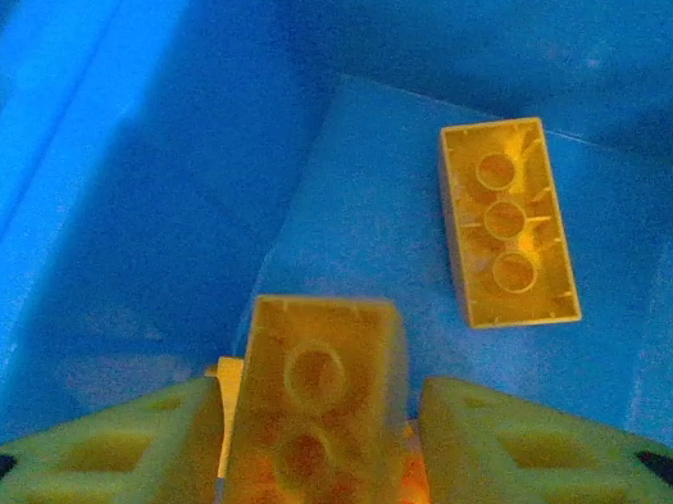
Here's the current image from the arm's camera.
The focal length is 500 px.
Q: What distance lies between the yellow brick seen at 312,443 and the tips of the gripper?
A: 0.8 centimetres.
